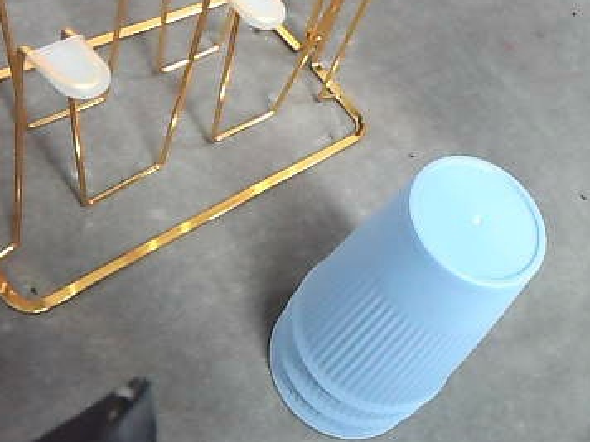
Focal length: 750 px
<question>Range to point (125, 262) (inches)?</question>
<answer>About 15.4 inches.</answer>
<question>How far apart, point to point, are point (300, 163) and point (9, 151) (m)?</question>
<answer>About 0.154 meters.</answer>
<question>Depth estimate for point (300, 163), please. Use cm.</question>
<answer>About 45.0 centimeters.</answer>
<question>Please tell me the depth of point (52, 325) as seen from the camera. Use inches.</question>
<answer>About 14.4 inches.</answer>
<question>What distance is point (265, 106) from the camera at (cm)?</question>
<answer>About 46.6 centimeters.</answer>
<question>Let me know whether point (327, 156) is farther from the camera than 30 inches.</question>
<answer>No.</answer>
